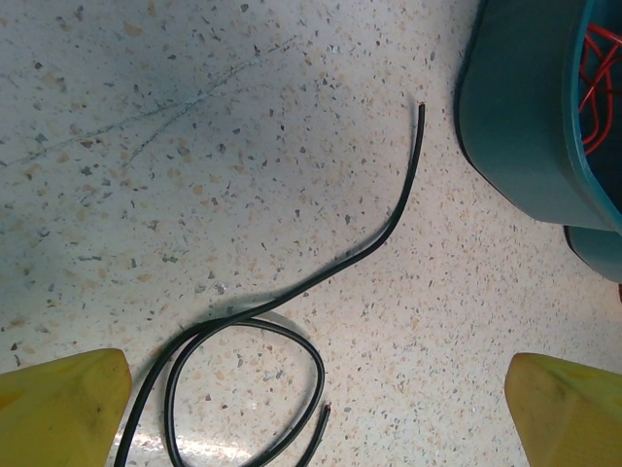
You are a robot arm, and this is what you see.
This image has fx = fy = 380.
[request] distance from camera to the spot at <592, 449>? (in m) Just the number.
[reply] 0.066
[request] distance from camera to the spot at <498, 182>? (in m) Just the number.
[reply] 0.223
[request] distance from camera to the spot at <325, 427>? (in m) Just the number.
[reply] 0.173
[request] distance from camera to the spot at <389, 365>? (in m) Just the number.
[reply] 0.199
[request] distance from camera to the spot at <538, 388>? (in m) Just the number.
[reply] 0.080
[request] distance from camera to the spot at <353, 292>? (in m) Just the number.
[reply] 0.180
